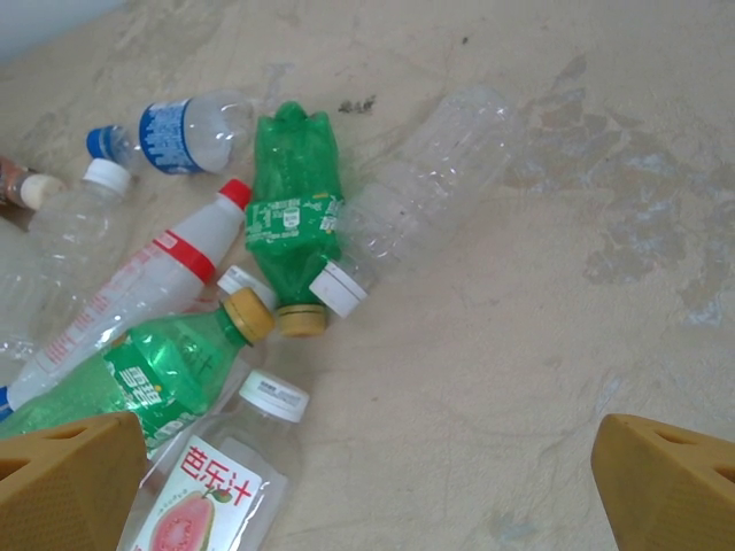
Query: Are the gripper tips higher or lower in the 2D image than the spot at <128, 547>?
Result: In the 2D image, the gripper tips appear higher than the spot at <128, 547>.
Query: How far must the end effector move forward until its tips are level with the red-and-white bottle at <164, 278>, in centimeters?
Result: Approx. 19.9cm.
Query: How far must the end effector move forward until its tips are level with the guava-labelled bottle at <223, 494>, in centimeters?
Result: Approx. 9.3cm.
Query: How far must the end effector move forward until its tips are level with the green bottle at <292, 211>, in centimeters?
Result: Approx. 21.7cm.
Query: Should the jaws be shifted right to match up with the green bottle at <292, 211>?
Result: No.
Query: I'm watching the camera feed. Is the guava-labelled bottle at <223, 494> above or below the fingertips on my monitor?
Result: The guava-labelled bottle at <223, 494> appears below the fingertips in the picture.
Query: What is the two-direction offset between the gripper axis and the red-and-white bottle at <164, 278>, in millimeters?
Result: You'd move 138mm to the left and 67mm down.
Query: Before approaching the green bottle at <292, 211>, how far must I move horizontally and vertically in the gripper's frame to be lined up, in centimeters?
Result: It's 5.2cm to the left and 2.6cm down in the gripper's frame.
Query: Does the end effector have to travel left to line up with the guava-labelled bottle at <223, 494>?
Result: Yes.
